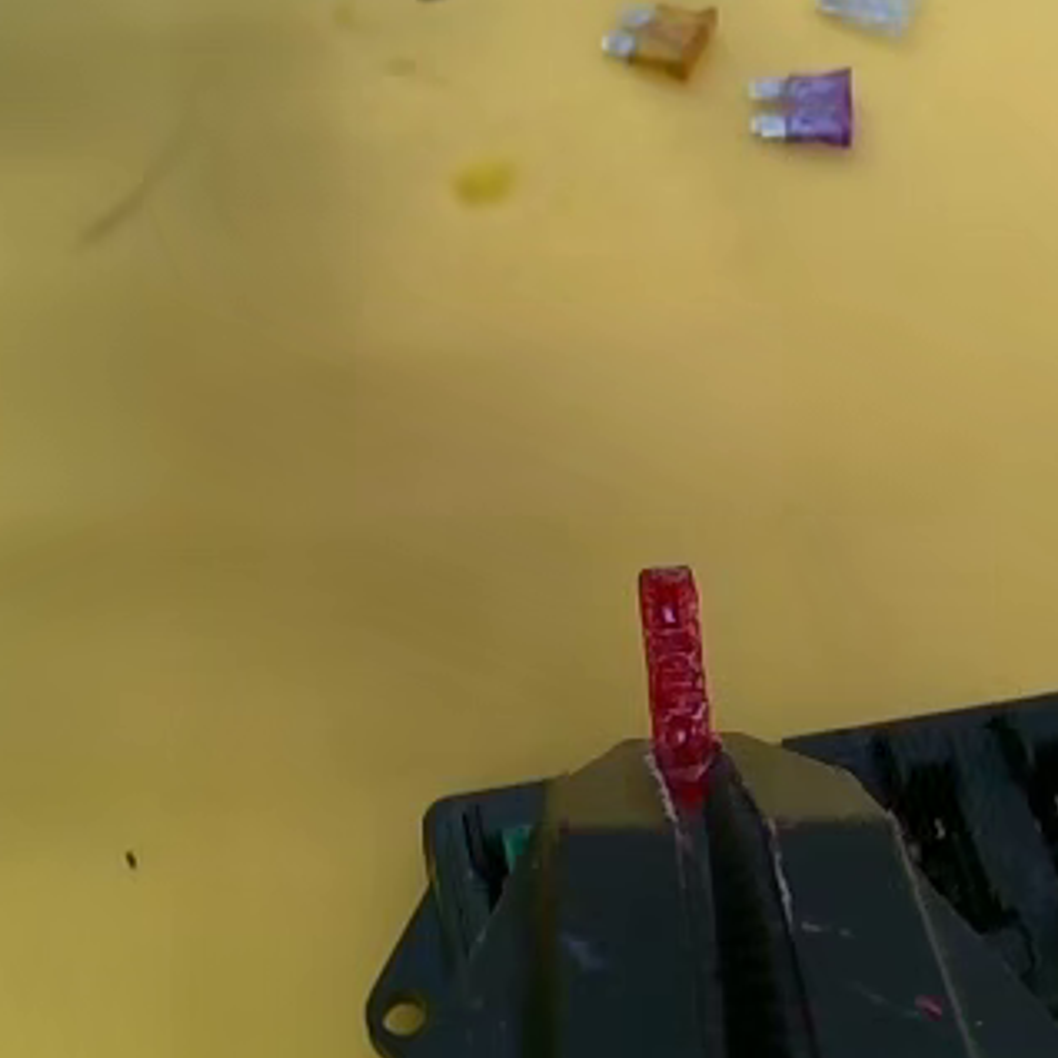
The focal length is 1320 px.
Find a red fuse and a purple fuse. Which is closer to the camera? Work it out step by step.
Red fuse: at (683, 743), depth ≈ 9.3 cm
Purple fuse: at (803, 108), depth ≈ 24.0 cm
Comparison: 9.3 < 24.0
Closer to the camera: red fuse
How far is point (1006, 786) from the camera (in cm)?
15.6
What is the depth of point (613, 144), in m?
0.234
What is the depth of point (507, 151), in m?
0.232
